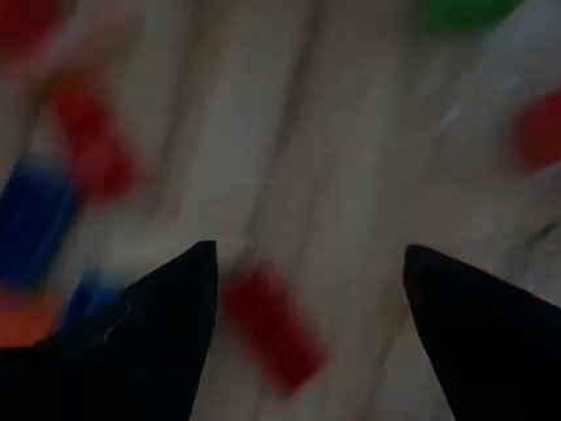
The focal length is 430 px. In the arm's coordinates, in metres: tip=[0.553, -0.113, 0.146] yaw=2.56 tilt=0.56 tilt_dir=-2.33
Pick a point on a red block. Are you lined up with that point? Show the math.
Red block: at (259, 307)
Going straight down, the gripper lands at: (263, 264)
Error right in the image ~ -0.002 m
Error up in the image ~ -0.026 m
Image right, in the arm's axes = (cos(yaw), sin(yaw)) = (cos(2.56), sin(2.56)) = (-0.836, 0.549)
Image up, in the arm's axes = (-sin(yaw), cos(yaw)) = (-0.549, -0.836)
Move = error right * image right + error up * image up = -0.002 * (-0.836, 0.549) + (-0.026) * (-0.549, -0.836) = (0.016, 0.021) m
Target = tip + move = (0.553, -0.113) + (0.016, 0.021) = (0.569, -0.092) m
Length of the move = sqrt(0.016**2 + 0.021**2) = 0.026 m
Lined up (within 0.02 m)? 0.026 >= 0.02, so no
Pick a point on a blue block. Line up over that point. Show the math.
Blue block: at (19, 237)
Going straight down, the gripper lands at: (263, 264)
Error right in the image ~ -0.134 m
Error up in the image ~ 0.013 m
Image right, in the arm's axes = (cos(yaw), sin(yaw)) = (cos(2.56), sin(2.56)) = (-0.836, 0.549)
Image up, in the arm's axes = (-sin(yaw), cos(yaw)) = (-0.549, -0.836)
Move = error right * image right + error up * image up = -0.134 * (-0.836, 0.549) + 0.013 * (-0.549, -0.836) = (0.105, -0.084) m
Target = tip + move = (0.553, -0.113) + (0.105, -0.084) = (0.658, -0.197) m
Length of the move = sqrt(0.105**2 + (-0.084)**2) = 0.134 m
Lined up before the move (within 0.02 m)? 0.134 >= 0.02, so no
